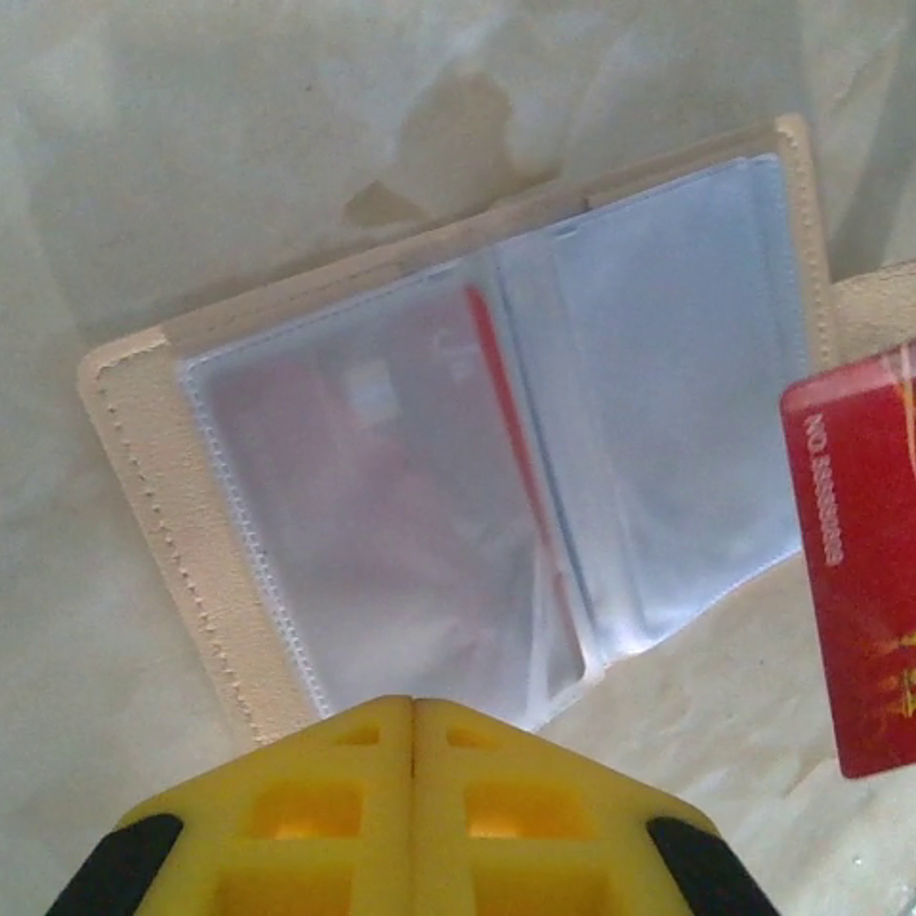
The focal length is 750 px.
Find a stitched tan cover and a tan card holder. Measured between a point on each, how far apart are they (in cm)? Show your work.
Stitched tan cover: at (128, 376), depth ≈ 12.4 cm
Tan card holder: at (294, 395), depth ≈ 13.5 cm
Offset in the image plane ≈ 2.6 cm
Depth offset = 13.5 - 12.4 = 1.1 cm
Straight-line distance = √(offset in the image plane² + depth offset²) = √(2.6² + 1.1²) = 2.8 cm
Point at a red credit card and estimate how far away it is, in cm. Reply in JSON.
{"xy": [909, 437], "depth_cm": 11.2}
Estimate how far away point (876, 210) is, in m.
0.187
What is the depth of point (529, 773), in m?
0.072
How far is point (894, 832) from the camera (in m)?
0.239
